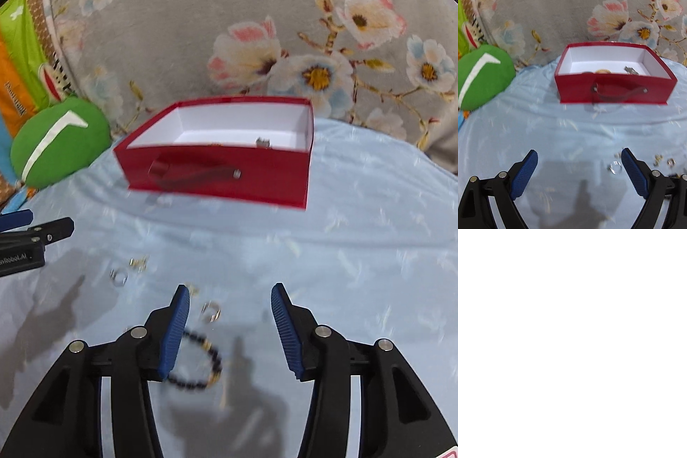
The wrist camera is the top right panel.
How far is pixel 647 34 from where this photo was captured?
14.09 inches

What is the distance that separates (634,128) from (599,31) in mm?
415

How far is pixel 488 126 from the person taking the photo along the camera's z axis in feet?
0.985

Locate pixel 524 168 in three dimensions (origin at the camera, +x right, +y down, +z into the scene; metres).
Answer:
(-0.039, 0.043, 0.082)

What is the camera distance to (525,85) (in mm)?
410

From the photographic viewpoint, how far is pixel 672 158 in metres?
0.161

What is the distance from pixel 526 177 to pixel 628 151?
94 mm

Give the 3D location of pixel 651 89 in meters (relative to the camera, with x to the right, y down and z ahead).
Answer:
(0.199, -0.066, 0.246)

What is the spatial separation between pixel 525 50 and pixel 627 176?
23.09 inches

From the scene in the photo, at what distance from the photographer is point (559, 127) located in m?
0.254

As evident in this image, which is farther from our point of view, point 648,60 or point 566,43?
point 566,43

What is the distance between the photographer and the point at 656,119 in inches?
9.39

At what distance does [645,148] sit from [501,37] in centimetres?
66.5

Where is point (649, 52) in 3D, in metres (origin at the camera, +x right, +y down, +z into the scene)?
(0.293, -0.243, 0.333)

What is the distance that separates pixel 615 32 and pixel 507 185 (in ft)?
1.852

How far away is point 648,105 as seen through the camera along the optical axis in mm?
277

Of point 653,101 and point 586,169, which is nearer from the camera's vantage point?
point 586,169

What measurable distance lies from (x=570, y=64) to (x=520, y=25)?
0.287 metres

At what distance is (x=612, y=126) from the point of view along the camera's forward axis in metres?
0.230

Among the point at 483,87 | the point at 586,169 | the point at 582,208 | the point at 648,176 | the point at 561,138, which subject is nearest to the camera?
the point at 648,176

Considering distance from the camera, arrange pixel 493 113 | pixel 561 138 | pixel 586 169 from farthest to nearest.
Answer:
pixel 493 113
pixel 561 138
pixel 586 169

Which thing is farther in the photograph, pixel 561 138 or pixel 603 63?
pixel 603 63

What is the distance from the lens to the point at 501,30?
1.158 ft
